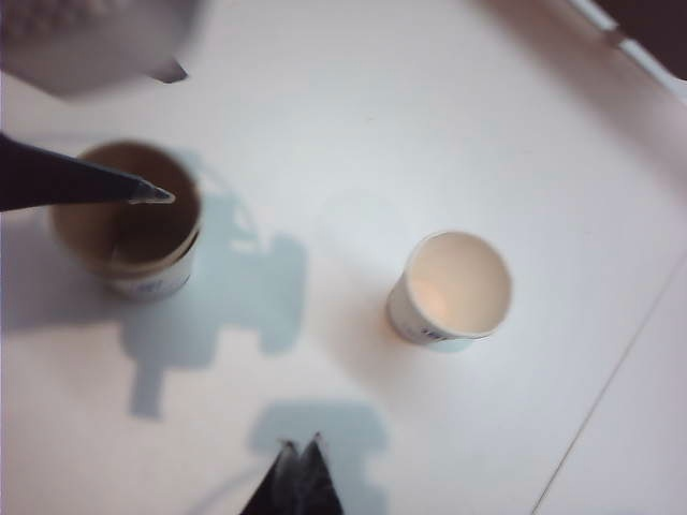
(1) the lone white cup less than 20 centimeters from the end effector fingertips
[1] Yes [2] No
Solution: 2
